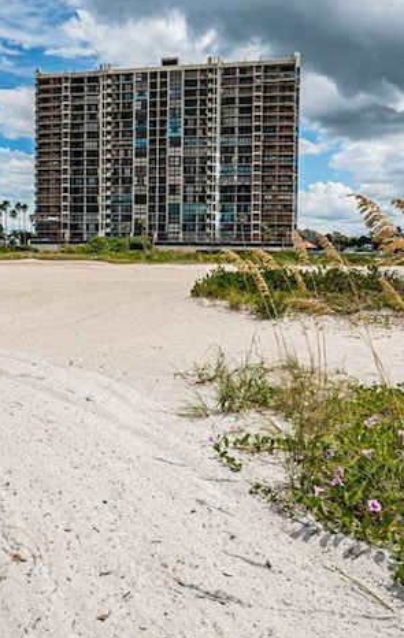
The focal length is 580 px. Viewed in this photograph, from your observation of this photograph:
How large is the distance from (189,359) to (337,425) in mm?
3130

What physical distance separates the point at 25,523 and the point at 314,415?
2.53m

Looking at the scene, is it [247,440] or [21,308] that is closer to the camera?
[247,440]

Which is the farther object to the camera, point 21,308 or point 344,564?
point 21,308

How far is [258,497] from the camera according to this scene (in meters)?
3.71

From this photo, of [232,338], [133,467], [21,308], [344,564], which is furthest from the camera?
[21,308]

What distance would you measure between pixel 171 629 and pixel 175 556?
0.56 m

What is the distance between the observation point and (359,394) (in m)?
5.31

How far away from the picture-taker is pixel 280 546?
3.16 metres

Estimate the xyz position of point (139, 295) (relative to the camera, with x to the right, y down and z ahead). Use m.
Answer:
(-1.65, -0.57, 14.62)

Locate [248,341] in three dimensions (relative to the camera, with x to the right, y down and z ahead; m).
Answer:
(0.66, 0.36, 8.79)

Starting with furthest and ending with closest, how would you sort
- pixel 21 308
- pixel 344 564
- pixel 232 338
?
pixel 21 308 → pixel 232 338 → pixel 344 564

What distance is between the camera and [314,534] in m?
3.28

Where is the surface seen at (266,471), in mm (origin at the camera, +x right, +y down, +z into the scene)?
(432, 1078, 4087)

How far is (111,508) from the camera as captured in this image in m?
3.44

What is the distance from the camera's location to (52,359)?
23.7 ft

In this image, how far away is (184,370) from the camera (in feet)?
22.5

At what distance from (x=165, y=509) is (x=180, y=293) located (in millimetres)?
11773

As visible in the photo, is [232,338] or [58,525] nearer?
[58,525]

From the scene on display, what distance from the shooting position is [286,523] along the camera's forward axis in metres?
3.40

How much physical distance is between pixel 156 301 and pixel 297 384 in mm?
7610

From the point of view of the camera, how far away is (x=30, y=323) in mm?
9889

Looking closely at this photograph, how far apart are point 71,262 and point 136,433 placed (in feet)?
88.8
